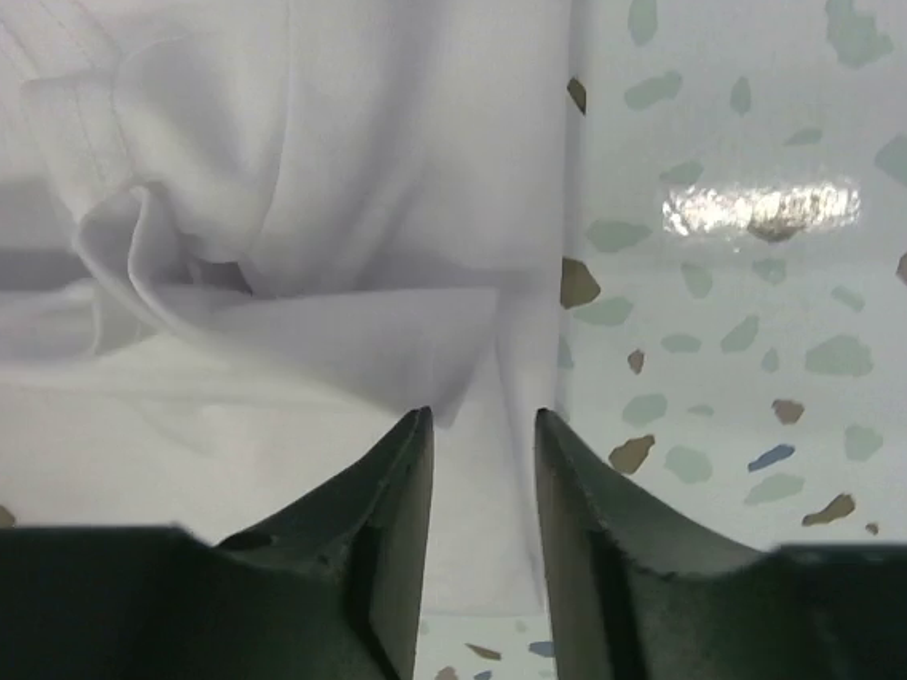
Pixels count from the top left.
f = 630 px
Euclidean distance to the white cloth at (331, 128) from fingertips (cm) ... 9.0
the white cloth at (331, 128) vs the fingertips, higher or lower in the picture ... higher
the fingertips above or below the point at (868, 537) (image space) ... above
